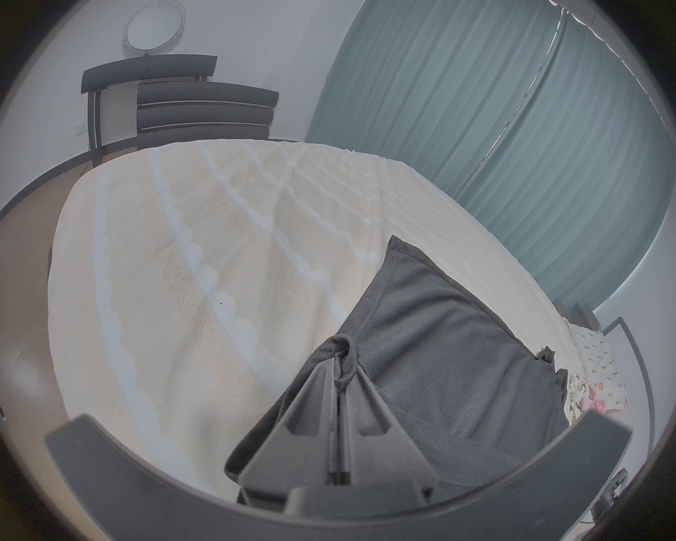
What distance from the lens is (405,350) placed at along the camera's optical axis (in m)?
0.14

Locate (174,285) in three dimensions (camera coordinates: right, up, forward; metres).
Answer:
(-0.115, -0.011, 0.102)

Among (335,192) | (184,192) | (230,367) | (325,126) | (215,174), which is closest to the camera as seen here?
(230,367)

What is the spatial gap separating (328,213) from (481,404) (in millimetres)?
284

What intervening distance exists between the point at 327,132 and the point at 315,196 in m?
1.98

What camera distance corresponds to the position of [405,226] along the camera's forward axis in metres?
0.32

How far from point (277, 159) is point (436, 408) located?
40.5 cm

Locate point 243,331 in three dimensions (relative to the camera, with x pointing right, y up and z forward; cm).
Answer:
(-6.0, -3.9, 10.7)

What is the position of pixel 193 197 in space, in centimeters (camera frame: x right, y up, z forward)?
(-15.7, 8.1, 16.1)

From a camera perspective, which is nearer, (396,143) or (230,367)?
(230,367)

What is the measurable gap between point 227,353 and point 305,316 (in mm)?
59

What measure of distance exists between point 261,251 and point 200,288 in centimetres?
6.0

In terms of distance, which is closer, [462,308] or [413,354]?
[413,354]

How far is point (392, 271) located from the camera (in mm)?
200

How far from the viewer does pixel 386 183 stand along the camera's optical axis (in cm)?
48.4

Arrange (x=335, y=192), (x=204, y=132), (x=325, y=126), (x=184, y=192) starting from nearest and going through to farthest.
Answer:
1. (x=184, y=192)
2. (x=335, y=192)
3. (x=204, y=132)
4. (x=325, y=126)

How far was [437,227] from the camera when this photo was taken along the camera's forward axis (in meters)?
0.41

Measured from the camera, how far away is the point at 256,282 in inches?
5.26

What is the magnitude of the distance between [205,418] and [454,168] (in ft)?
5.51

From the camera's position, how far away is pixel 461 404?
0.12 m

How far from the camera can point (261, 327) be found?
11.3 centimetres

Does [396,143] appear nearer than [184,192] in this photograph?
No

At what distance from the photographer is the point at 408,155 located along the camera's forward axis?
132.0 cm
